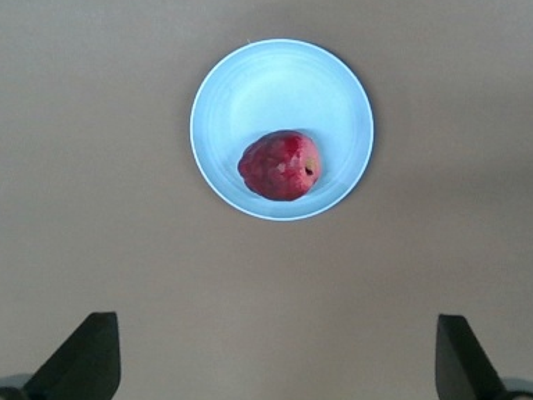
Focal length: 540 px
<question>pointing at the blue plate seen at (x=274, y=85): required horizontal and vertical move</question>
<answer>left by 31 mm; up by 88 mm</answer>
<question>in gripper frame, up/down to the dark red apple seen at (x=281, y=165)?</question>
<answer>up by 5 mm</answer>
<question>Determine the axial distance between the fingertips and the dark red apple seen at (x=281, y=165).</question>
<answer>390 mm</answer>
